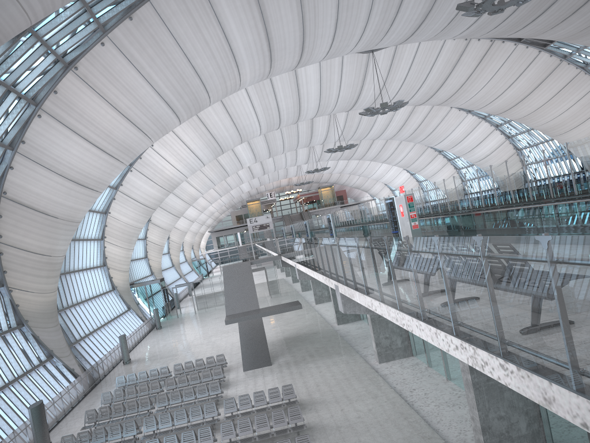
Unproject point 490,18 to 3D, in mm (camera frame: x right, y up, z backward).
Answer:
(11976, 12400, -31284)

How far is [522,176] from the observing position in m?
14.7

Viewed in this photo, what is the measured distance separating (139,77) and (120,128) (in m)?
3.15

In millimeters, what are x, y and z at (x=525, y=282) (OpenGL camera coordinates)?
(1685, -444, -3730)

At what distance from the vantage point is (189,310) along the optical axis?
55092 mm

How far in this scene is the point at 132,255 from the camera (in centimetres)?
5538

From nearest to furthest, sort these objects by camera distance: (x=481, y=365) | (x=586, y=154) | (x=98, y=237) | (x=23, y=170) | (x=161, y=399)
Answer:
(x=481, y=365) → (x=586, y=154) → (x=161, y=399) → (x=23, y=170) → (x=98, y=237)

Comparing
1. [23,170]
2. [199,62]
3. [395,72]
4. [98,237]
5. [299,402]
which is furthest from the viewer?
[395,72]

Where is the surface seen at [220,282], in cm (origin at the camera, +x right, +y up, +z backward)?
(-742, -610, -5082)

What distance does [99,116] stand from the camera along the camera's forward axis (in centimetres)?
2485

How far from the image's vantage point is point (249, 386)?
22372 mm

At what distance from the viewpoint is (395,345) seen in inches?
881

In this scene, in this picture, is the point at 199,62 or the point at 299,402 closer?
the point at 299,402

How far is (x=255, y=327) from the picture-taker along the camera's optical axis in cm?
2891

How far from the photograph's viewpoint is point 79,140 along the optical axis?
25.0 metres

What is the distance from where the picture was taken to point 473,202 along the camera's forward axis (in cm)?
1812

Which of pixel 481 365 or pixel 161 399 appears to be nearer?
pixel 481 365

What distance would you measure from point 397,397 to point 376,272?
11.1m

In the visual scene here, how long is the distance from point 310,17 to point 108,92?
10.8 m

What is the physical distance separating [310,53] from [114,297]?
27.2 m

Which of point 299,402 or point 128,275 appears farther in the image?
point 128,275

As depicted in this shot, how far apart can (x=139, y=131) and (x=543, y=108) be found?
39.1 metres

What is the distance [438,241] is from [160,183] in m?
41.6
